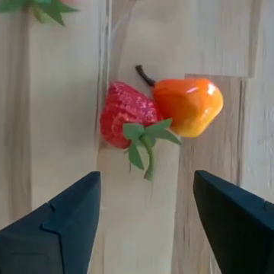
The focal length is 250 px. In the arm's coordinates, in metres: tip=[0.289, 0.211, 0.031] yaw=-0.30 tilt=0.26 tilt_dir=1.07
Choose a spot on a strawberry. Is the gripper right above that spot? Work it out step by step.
Strawberry: pixel (125, 114)
Where the gripper would land: (142, 161)
Error right in the image: about -0.011 m
Error up in the image: about 0.028 m
Image right, in the arm's axes = (cos(yaw), sin(yaw)) = (cos(-0.30), sin(-0.30)) = (0.955, -0.296)
Image up, in the arm's axes = (-sin(yaw), cos(yaw)) = (0.296, 0.955)
Move = error right * image right + error up * image up = -0.011 * (0.955, -0.296) + 0.028 * (0.296, 0.955) = (-0.002, 0.030) m
New position = tip + move = (0.289, 0.211) + (-0.002, 0.030) = (0.287, 0.241) m
Distance to move = sqrt((-0.002)^2 + 0.030^2) = 0.030 m
Lined up (within 0.02 m)? 0.030 >= 0.02, so no
